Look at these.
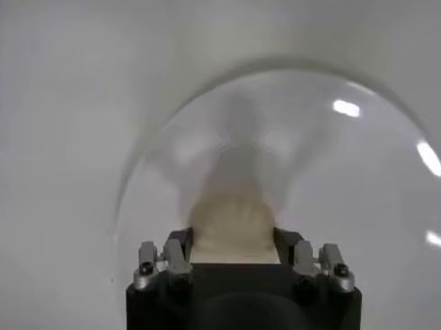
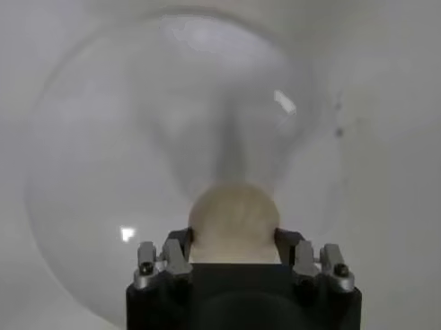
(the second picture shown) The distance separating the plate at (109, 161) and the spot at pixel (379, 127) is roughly 11.8 inches.
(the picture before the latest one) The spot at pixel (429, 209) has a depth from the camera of 10.8 inches.
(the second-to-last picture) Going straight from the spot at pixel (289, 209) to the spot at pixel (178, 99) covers 5.9 inches.
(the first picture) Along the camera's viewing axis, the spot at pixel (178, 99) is 11.0 inches out.
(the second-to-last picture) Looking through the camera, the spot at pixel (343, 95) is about 10.1 inches away.
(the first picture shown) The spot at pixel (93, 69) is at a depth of 11.0 inches.
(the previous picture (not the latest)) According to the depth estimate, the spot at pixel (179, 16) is 11.0 inches from the camera.
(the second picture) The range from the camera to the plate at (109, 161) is 11.6 inches.
